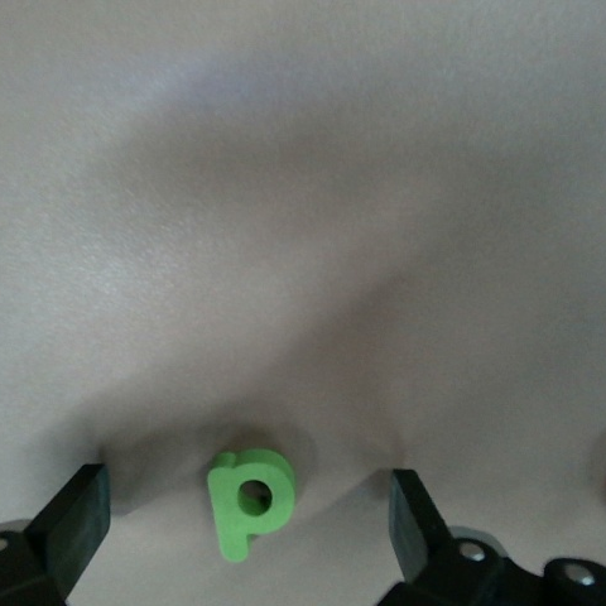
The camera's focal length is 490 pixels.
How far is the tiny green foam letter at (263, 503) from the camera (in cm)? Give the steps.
Real size ≈ 2.4 cm
Endpoints: (212, 509), (295, 500)
Size in pixels = √((295 - 212)² + (509 - 500)²) = 83 px
Depth = focal length · real size / size in pixels = 490 · 2.4 / 83 = 14.2 cm
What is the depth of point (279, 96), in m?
0.126
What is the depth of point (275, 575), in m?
0.158
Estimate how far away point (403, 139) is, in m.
0.128
